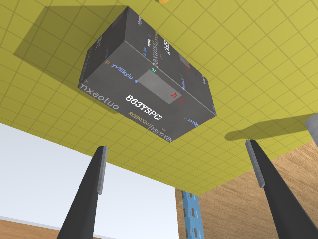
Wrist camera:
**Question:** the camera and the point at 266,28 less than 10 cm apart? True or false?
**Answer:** false

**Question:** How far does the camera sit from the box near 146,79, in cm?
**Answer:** about 31.0 cm

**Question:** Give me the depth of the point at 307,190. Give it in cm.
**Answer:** about 243.9 cm

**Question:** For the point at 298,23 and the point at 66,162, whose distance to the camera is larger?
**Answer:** the point at 66,162

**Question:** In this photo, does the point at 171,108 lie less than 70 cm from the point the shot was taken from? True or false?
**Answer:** true

